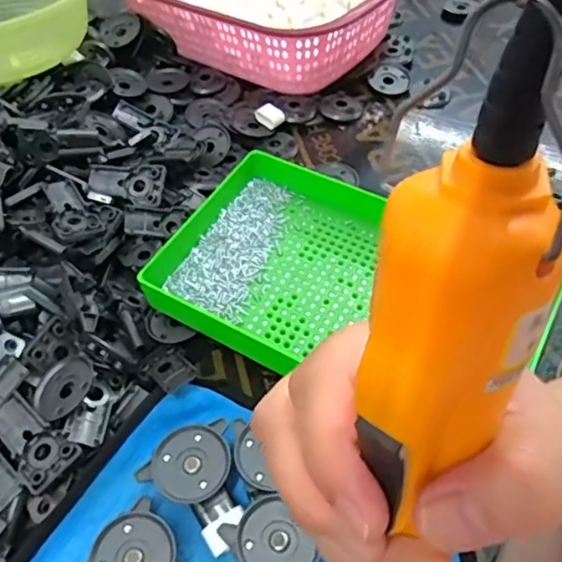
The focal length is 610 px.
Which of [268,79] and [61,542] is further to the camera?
[268,79]

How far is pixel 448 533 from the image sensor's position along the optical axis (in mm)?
144

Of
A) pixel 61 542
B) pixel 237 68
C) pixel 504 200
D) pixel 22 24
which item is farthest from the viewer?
pixel 237 68

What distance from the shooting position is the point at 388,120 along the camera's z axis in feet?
1.839

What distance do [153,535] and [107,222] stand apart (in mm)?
221

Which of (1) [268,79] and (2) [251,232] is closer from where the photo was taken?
(2) [251,232]

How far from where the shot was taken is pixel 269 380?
402 millimetres

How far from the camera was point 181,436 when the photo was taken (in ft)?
1.155

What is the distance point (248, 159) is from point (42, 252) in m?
0.169

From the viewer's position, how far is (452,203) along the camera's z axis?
0.372ft

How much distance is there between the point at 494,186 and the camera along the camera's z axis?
111 mm

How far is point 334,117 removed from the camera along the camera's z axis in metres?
0.562

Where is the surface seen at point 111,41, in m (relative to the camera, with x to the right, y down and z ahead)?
(-0.172, -0.243, 0.596)

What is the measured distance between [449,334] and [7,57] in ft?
1.789

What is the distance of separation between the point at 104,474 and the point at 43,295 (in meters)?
0.124

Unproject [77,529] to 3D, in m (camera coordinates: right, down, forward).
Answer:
(-0.114, 0.139, 0.346)

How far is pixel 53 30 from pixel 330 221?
32.9 cm

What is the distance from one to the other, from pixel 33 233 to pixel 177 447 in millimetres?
188

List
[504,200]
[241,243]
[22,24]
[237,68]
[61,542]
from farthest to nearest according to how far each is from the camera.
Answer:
[237,68] → [22,24] → [241,243] → [61,542] → [504,200]

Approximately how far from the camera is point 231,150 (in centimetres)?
53.9

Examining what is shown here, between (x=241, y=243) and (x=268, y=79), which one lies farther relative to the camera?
(x=268, y=79)

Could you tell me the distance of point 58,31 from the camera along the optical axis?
21.86 inches

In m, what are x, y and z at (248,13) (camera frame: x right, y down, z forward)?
(-0.034, -0.282, 0.624)
